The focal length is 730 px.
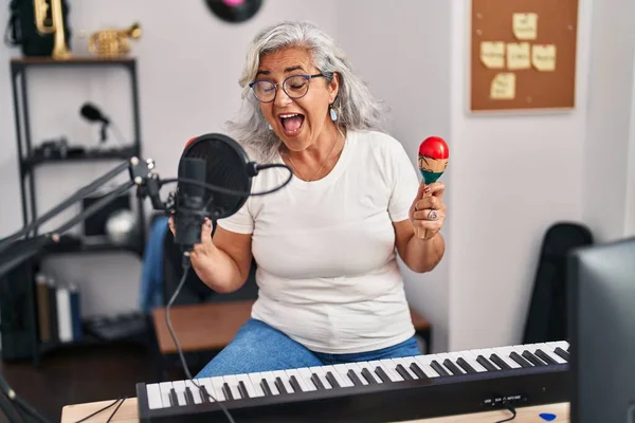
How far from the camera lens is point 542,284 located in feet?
9.38

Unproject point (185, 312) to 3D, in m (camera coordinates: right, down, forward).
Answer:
(-0.57, 0.44, 3.17)

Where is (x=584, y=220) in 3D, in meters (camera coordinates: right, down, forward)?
(1.07, 0.04, 2.94)

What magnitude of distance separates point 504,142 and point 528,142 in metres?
0.11

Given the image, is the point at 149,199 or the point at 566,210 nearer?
the point at 149,199

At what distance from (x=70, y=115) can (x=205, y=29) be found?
2.96ft

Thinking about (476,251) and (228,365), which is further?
(476,251)

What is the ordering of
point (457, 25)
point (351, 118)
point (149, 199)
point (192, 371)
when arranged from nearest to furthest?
point (149, 199), point (351, 118), point (457, 25), point (192, 371)

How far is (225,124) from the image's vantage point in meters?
2.04

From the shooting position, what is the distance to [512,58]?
2.77 meters

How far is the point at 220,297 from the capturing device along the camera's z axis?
3.34 m

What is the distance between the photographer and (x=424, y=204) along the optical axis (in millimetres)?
1575

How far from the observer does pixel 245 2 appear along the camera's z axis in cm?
415

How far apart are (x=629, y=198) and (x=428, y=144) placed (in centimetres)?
146

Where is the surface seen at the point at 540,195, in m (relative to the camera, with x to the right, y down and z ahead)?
(0.89, -0.07, 2.91)

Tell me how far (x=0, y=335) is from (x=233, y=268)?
2.67m

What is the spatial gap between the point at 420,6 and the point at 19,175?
7.78 feet

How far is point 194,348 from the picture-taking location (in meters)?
2.72

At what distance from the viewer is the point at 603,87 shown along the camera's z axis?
9.11ft

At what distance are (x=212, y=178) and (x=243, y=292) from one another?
2.27m

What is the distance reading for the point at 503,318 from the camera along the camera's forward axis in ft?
9.71

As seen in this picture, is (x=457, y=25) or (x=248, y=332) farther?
(x=457, y=25)

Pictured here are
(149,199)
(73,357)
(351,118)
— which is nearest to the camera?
(149,199)
